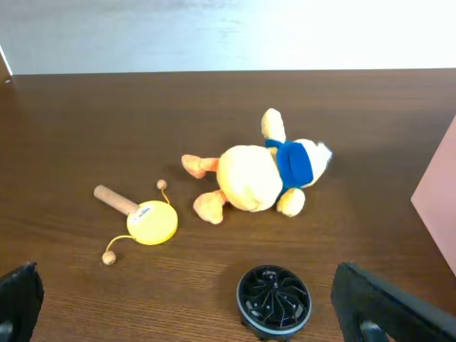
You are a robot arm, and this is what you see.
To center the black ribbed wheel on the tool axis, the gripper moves 6.1 centimetres to the right and 10.3 centimetres down.
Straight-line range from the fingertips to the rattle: 21.7 centimetres.
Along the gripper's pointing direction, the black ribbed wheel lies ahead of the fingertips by 8.7 centimetres.
